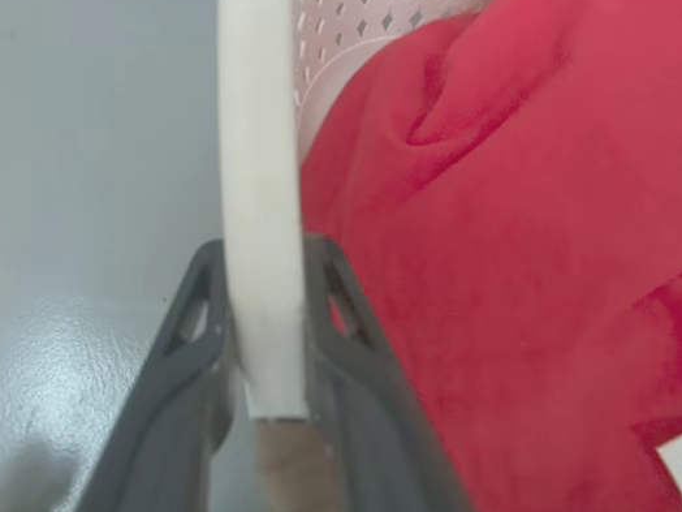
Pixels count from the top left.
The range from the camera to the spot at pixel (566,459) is 0.18 meters.
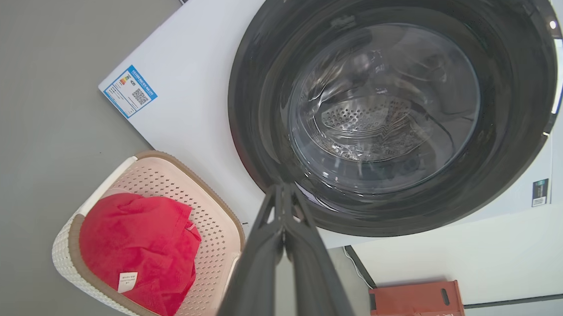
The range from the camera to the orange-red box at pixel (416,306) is 1.25 meters.
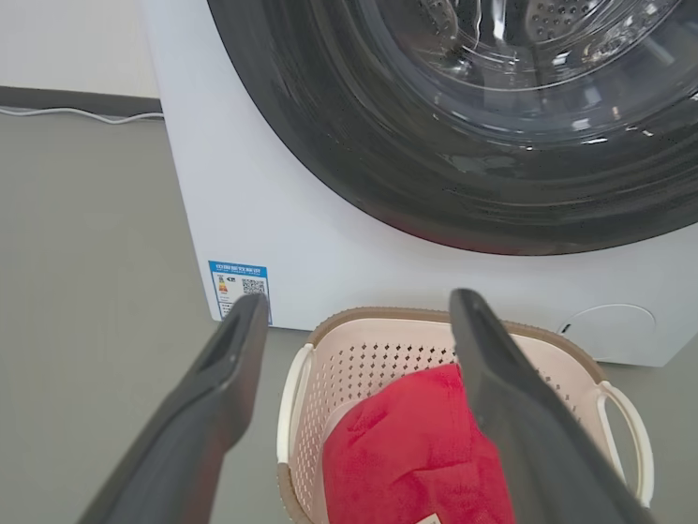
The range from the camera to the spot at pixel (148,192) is 0.84 meters.
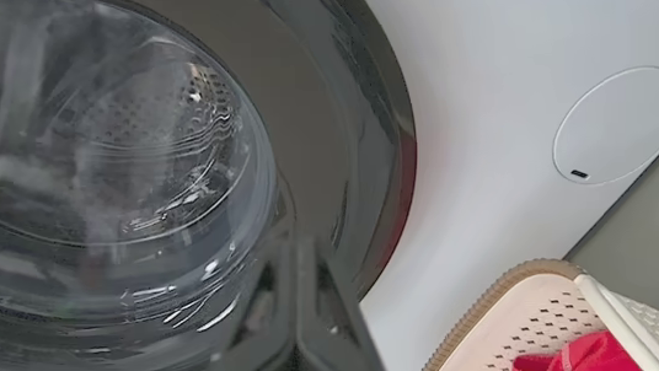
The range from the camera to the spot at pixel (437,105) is 0.41 meters.
